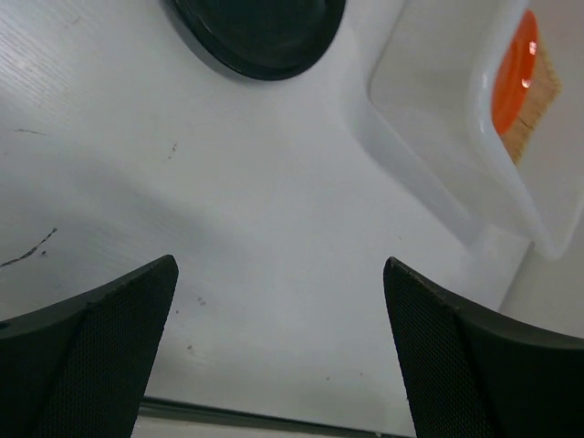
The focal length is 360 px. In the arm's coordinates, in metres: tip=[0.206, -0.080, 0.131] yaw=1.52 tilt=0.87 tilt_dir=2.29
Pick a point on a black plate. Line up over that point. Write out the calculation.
Black plate: at (260, 36)
Where the gripper would land: (161, 201)
Offset right in the image ≈ 0.071 m
Offset up in the image ≈ 0.106 m
Image right, in the arm's axes = (cos(yaw), sin(yaw)) = (cos(1.52), sin(1.52)) = (0.051, 0.999)
Image up, in the arm's axes = (-sin(yaw), cos(yaw)) = (-0.999, 0.051)
Move = offset right · image right + offset up · image up = 0.071 · (0.051, 0.999) + 0.106 · (-0.999, 0.051) = (-0.102, 0.076) m
Target = tip + move = (0.206, -0.080) + (-0.102, 0.076) = (0.104, -0.004) m
Distance to move = √((-0.102)² + 0.076²) = 0.127 m
Lined up to begin with (within 0.02 m)? 0.127 ≥ 0.02, so no
